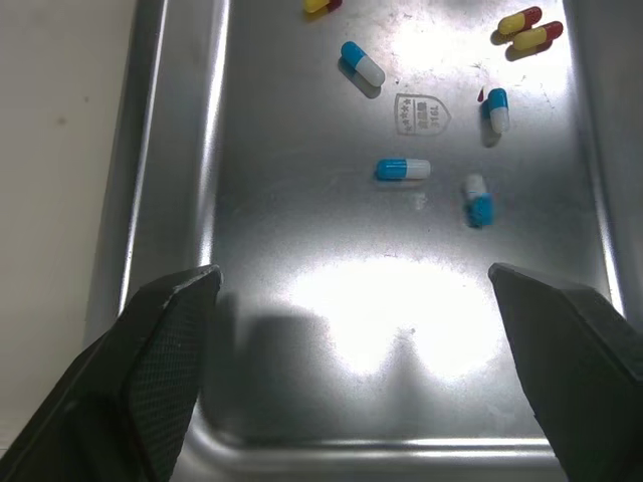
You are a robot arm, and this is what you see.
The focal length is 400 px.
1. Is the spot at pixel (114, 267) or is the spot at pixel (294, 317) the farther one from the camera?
spot at pixel (294, 317)
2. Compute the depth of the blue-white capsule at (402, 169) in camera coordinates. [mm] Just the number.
149
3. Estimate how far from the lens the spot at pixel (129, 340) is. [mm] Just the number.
62
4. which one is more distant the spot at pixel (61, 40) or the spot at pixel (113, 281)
spot at pixel (61, 40)
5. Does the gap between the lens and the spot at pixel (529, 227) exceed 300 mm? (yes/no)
no
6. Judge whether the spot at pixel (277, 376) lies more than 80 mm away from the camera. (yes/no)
yes
